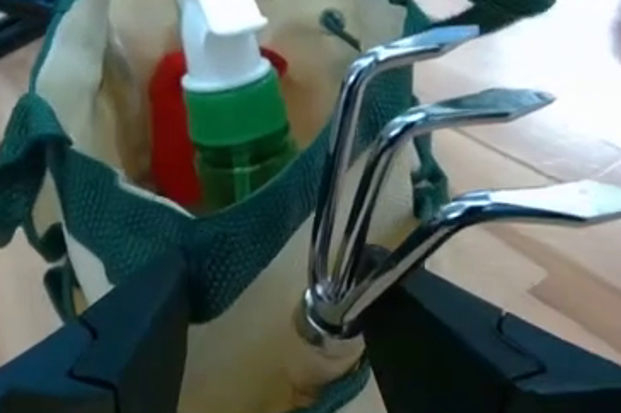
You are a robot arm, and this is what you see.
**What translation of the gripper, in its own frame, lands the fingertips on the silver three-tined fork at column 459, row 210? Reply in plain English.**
Roughly 2.5 cm right, 2.1 cm up and 1.7 cm back.

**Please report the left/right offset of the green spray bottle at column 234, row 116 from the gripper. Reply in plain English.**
Should be 1.0 cm left.

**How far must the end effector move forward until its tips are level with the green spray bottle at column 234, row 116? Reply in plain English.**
About 4.7 cm along the axis.

